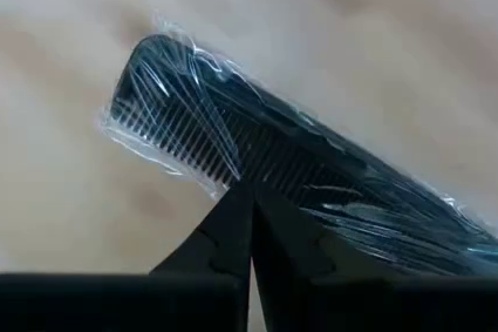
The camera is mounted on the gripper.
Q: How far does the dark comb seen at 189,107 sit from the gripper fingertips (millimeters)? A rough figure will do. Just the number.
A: 31
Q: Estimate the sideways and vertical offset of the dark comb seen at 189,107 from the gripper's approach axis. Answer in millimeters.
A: left by 18, up by 24
